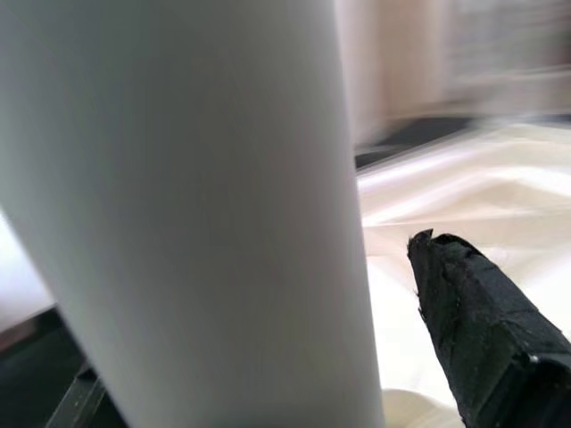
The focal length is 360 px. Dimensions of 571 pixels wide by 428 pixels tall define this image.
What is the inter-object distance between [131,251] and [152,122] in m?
0.021

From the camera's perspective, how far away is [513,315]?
0.062 metres

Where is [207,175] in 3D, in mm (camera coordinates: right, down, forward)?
(-10, -4, 45)

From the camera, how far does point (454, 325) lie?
0.070 metres

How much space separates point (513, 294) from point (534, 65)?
954mm

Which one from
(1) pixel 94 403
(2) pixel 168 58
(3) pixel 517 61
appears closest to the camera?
(2) pixel 168 58

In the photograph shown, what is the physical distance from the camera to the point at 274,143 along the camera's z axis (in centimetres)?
4.9

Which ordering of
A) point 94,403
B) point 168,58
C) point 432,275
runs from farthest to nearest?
point 432,275
point 94,403
point 168,58

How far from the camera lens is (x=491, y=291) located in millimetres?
68

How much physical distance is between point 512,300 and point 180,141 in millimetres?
64

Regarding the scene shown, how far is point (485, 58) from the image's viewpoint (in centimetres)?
83.6

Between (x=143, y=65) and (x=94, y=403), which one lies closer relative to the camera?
(x=143, y=65)

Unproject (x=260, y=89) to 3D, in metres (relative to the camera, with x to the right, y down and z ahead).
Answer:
(-0.003, -0.015, 0.046)

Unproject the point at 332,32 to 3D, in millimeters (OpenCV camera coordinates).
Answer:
(7, -27, 54)

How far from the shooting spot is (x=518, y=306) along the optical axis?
0.064 m

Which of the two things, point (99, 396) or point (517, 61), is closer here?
point (99, 396)

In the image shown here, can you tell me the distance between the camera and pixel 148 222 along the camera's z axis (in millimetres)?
50

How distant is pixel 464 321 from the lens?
68mm

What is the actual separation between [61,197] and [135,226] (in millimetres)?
11

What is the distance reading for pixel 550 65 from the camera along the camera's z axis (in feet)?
2.562

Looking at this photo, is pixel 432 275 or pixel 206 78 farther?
pixel 432 275

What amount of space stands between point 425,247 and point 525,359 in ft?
0.134
